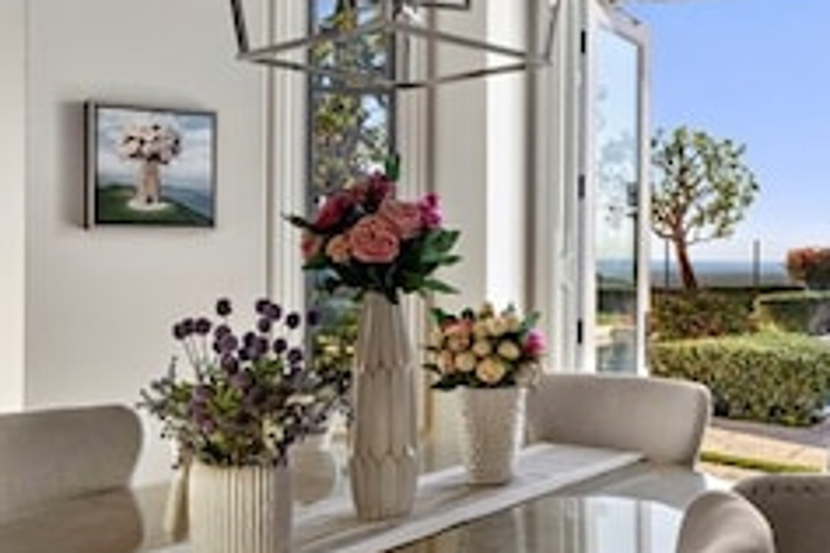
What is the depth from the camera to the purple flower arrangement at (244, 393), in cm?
171.3
